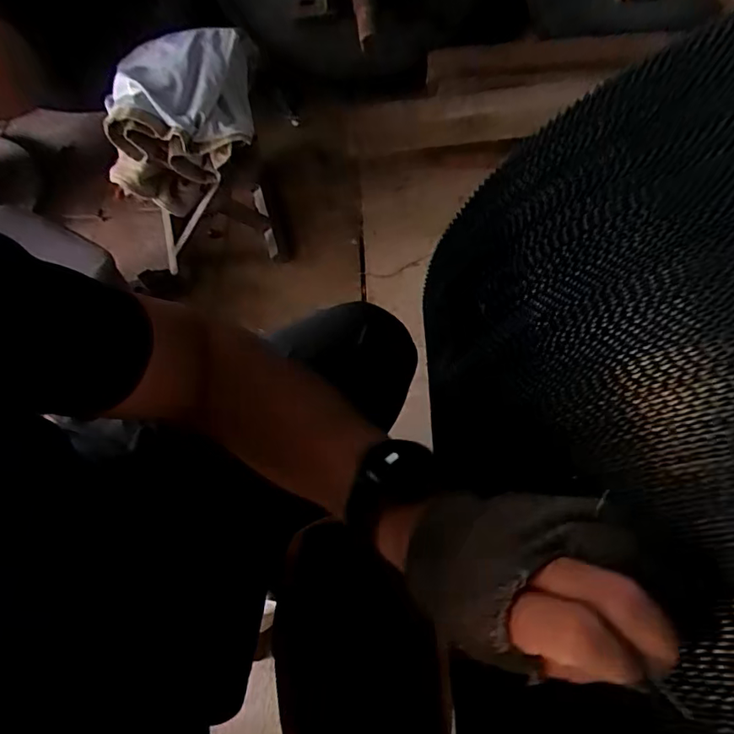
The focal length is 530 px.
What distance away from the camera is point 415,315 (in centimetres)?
117.6

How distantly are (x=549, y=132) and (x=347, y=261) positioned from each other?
2.350 feet

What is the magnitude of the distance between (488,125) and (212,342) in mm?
899

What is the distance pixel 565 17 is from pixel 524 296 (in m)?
1.03

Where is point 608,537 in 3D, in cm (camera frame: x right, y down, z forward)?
(10.4, 7.3, 22.9)

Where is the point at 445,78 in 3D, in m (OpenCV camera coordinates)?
(0.173, -0.641, 1.185)

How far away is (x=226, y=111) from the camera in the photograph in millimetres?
835

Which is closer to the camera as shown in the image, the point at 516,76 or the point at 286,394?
the point at 286,394

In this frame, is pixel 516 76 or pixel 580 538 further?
pixel 516 76

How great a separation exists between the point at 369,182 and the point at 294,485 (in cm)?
98.3

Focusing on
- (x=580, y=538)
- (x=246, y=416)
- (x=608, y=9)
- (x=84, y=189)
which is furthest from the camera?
(x=84, y=189)

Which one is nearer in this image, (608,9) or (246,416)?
(246,416)

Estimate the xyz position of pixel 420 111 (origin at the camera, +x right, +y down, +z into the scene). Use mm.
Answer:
(106, -503, 1053)

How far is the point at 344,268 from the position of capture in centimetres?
110.7

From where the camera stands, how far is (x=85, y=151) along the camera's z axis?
126.5 cm

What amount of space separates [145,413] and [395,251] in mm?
841

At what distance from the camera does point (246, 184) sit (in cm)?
117.5

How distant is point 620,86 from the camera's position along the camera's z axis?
0.38 m

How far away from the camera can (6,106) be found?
2.895 ft

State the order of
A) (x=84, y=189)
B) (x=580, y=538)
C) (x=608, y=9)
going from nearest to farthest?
1. (x=580, y=538)
2. (x=608, y=9)
3. (x=84, y=189)

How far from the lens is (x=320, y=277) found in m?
1.14

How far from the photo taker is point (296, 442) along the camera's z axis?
0.36m

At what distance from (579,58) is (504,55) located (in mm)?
155
